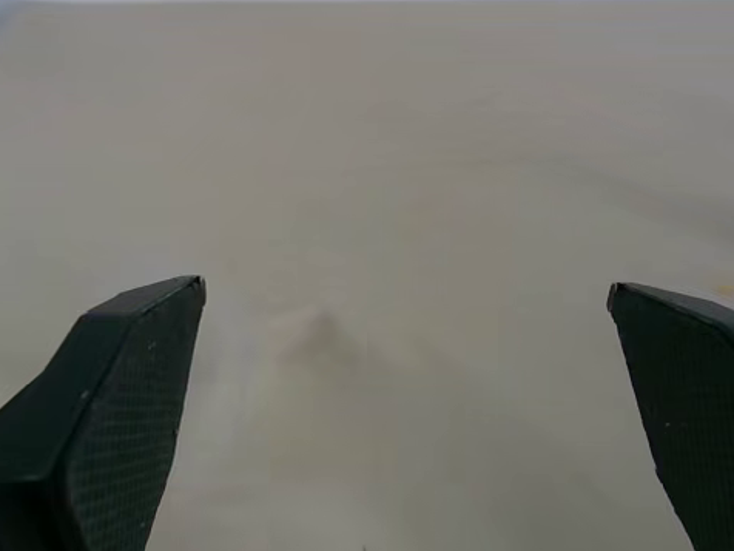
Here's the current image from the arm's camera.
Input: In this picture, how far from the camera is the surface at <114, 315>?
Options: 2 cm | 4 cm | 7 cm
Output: 7 cm
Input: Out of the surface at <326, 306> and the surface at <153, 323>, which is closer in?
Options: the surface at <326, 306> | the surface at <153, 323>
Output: the surface at <153, 323>
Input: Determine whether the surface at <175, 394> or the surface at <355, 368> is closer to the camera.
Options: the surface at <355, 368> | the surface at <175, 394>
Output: the surface at <175, 394>
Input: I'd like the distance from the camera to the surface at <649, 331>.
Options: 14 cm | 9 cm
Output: 9 cm
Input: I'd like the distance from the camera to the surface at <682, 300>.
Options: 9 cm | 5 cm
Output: 9 cm
